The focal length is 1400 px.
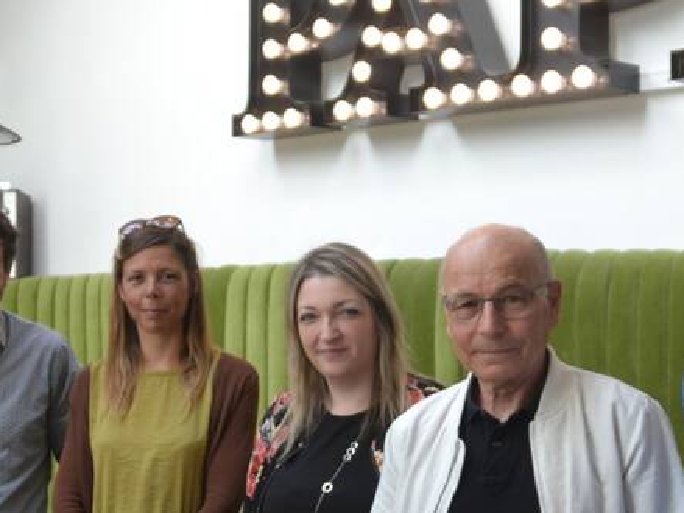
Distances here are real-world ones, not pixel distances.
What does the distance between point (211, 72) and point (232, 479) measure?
14.0ft

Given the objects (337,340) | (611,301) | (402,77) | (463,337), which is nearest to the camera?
(463,337)

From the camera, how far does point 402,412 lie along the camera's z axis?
9.21 ft

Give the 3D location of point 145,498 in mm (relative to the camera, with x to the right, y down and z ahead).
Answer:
(-445, 550, 3220)

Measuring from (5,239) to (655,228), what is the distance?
252cm

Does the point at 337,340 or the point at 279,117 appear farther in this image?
the point at 279,117

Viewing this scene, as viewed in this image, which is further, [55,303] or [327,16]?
[55,303]

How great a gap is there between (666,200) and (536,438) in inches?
118

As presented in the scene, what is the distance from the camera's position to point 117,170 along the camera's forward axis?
7.76 meters

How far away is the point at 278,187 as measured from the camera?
6.78 m

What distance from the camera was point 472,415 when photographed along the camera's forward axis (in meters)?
2.43

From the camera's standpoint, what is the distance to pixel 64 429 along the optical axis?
3.68m

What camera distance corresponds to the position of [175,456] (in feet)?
10.5

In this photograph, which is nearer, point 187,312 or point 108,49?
point 187,312

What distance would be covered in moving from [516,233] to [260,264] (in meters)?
4.32

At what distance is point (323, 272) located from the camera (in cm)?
294

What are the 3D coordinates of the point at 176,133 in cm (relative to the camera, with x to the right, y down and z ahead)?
(-86, -65, 738)

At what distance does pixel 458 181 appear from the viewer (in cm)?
590

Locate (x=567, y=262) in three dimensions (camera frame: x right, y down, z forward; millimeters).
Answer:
(830, 23, 5087)

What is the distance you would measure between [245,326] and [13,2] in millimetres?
3210

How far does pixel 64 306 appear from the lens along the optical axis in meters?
7.55

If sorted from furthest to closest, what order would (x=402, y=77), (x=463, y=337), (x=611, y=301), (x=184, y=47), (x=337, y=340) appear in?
1. (x=184, y=47)
2. (x=402, y=77)
3. (x=611, y=301)
4. (x=337, y=340)
5. (x=463, y=337)

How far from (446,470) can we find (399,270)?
339cm
